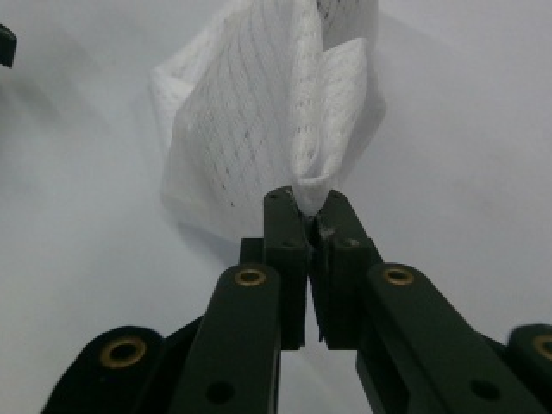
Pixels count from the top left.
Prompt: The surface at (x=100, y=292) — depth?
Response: 198 mm

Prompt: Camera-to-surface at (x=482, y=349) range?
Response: 55 mm

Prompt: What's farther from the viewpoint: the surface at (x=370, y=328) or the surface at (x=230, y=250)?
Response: the surface at (x=230, y=250)

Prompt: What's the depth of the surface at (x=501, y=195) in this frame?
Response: 189 mm

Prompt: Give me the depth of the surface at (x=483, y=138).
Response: 206 mm

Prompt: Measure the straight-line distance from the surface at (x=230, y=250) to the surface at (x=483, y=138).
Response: 152 mm

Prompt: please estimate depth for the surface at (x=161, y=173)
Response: 229 mm

